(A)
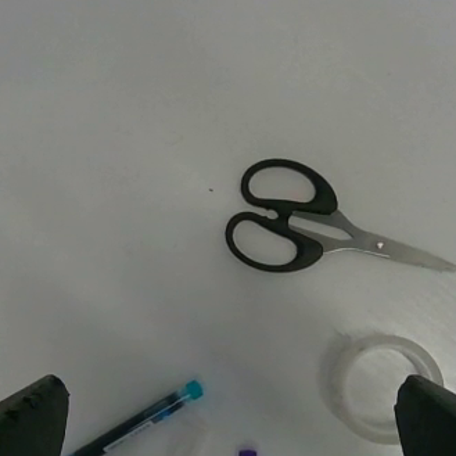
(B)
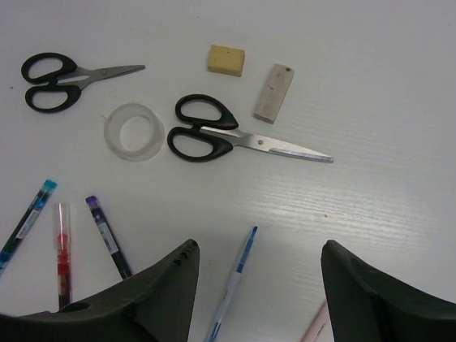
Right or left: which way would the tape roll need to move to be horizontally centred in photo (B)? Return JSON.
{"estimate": "right"}
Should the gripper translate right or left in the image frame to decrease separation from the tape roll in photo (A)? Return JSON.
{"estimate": "right"}
